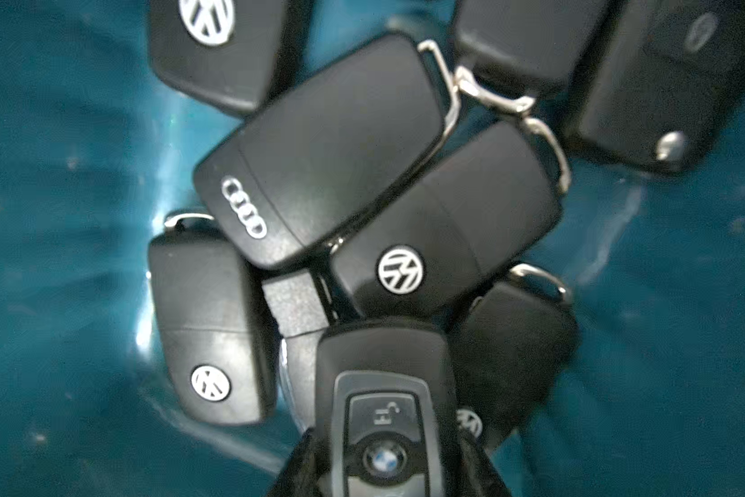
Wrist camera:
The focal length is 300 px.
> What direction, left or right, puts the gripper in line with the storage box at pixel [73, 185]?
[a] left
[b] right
[a] left
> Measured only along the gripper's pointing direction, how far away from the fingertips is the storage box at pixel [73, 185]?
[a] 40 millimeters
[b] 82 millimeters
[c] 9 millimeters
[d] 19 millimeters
[d] 19 millimeters
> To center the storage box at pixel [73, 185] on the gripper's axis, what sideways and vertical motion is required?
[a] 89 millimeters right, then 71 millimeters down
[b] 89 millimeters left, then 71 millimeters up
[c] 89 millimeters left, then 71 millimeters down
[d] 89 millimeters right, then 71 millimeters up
[b] 89 millimeters left, then 71 millimeters up
